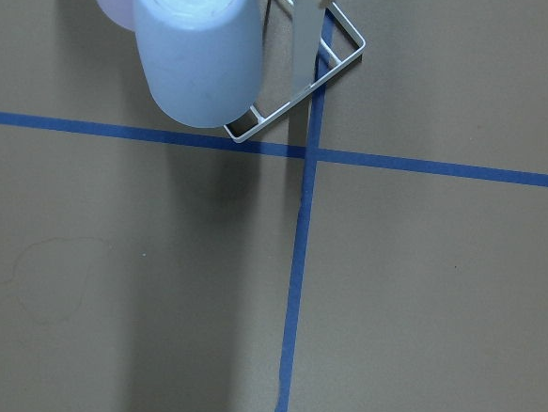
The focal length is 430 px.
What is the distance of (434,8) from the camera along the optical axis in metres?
0.361

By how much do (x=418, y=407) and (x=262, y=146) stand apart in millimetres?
248

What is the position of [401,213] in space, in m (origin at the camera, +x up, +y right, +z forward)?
(-0.006, 0.105, 0.355)

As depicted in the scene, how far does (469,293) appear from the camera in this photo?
35.2 cm

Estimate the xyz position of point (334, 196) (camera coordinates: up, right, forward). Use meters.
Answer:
(0.008, 0.050, 0.357)

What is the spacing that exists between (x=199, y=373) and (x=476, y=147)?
29.3 cm

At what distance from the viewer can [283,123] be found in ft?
1.182

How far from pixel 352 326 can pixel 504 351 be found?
0.126 m

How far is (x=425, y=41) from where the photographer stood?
361mm

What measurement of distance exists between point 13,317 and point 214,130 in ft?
0.738

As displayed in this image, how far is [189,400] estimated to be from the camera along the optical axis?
35.3 centimetres

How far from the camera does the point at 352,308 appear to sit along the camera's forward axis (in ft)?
1.158

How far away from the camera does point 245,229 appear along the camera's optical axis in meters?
0.357

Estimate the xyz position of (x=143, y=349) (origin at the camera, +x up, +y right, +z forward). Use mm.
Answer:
(-117, -106, 355)

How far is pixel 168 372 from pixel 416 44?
0.340 m

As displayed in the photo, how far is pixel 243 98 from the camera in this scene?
0.890 ft

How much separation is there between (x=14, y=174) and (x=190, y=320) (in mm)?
189

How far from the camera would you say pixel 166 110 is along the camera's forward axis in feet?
0.921
